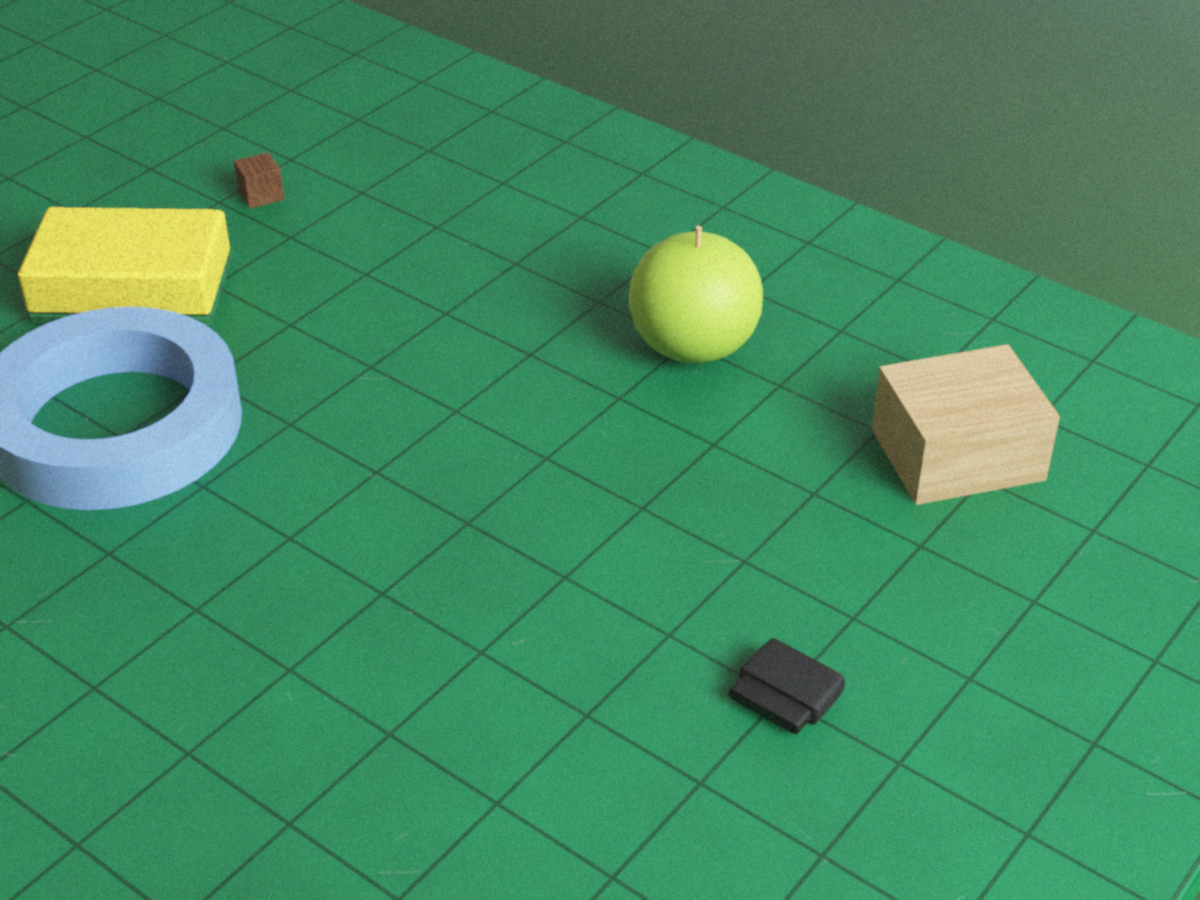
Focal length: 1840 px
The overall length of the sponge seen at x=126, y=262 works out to 9.5 cm.
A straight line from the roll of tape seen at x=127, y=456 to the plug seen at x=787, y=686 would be 29.0 cm long.
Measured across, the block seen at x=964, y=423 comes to 7.6 cm.
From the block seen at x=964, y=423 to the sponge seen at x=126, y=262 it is 39.1 cm.
